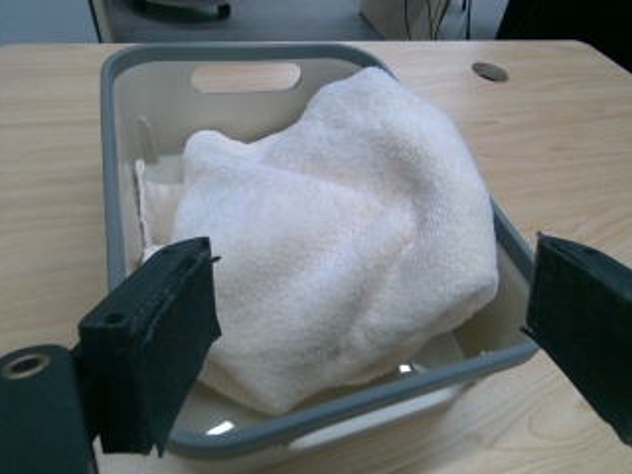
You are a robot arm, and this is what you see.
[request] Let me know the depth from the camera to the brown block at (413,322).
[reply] I can't answer that: there isn't a brown block in the photo.
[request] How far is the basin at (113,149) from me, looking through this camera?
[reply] Roughly 22.1 cm.
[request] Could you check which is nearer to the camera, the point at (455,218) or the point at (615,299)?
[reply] The point at (615,299) is nearer the lens.
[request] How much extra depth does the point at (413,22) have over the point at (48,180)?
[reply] Just about 136.7 cm.
